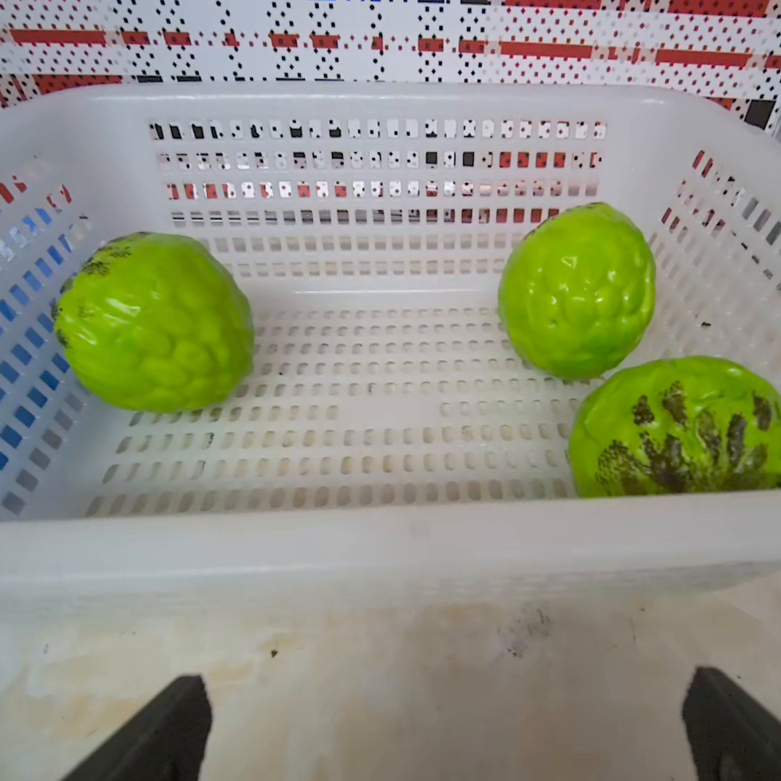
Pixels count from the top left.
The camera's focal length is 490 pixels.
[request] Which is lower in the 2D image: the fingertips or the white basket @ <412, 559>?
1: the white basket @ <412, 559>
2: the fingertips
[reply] 2
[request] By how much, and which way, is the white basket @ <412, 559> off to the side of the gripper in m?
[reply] left by 0.005m
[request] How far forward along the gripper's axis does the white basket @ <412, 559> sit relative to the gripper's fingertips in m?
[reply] 0.009m
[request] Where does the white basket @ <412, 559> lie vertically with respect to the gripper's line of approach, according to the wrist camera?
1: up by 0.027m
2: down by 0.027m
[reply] 1
